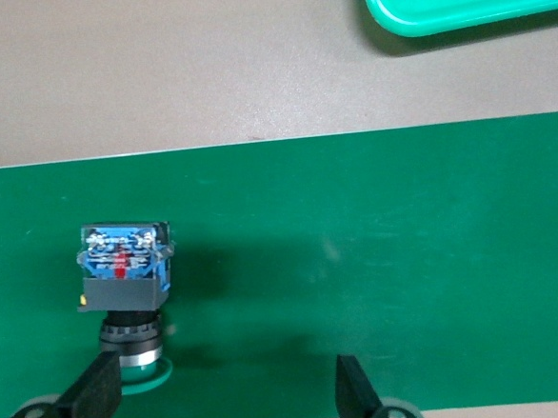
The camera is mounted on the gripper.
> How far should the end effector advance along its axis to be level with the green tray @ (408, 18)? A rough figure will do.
7 cm.
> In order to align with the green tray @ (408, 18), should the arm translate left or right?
Right.
